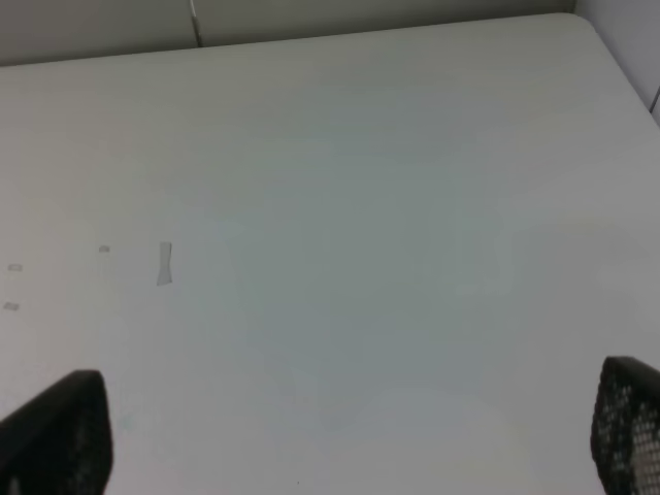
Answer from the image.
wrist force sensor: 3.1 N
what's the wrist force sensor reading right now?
it's reading 3.1 N.

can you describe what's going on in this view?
the camera is looking at a plain, pale surface with nothing sitting on it. there are a few small grey marks toward the left, and grey panels run along the back and right side. two dark gripper fingers poke in at the bottom corners.

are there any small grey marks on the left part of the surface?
yep, a few

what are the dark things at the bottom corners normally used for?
gripping and holding objects

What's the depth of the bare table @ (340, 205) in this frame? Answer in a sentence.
Its depth is about 0.533 m.

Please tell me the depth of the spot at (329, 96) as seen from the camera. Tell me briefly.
0.633 m from the camera.

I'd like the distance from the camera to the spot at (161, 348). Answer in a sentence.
It's about 0.445 m away.

